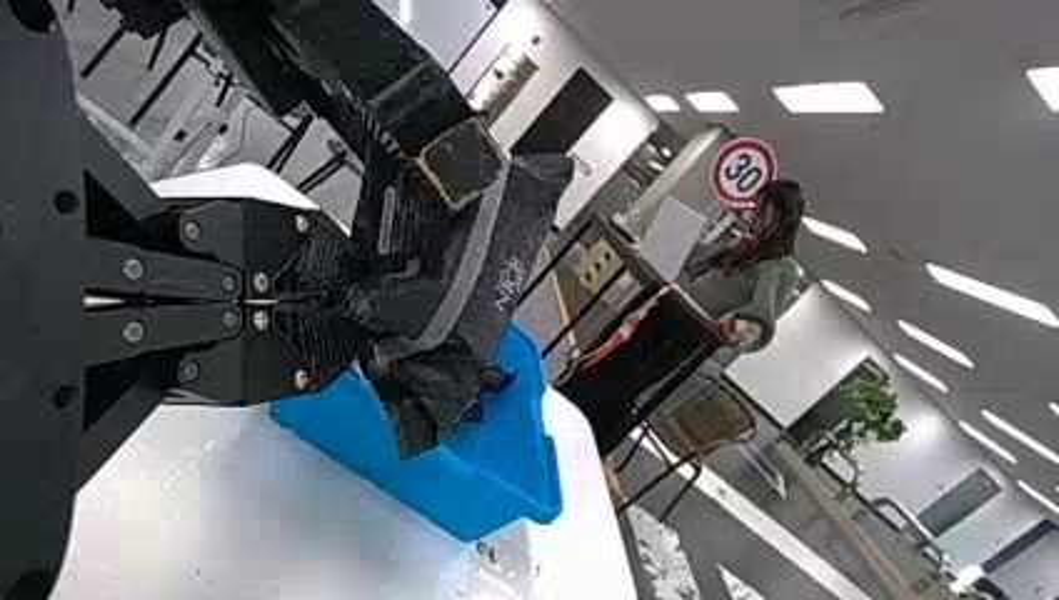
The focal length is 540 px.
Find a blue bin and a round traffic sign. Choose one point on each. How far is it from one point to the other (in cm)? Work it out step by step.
Blue bin: at (480, 481), depth ≈ 37.4 cm
Round traffic sign: at (745, 161), depth ≈ 356.2 cm
Offset across the image ≈ 174.0 cm
Depth offset = 356.2 - 37.4 = 318.8 cm
Total distance = √(offset across the image² + depth offset²) = √(174.0² + 318.8²) = 363.2 cm
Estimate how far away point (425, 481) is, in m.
0.383
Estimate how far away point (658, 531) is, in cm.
265.7
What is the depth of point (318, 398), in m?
0.357
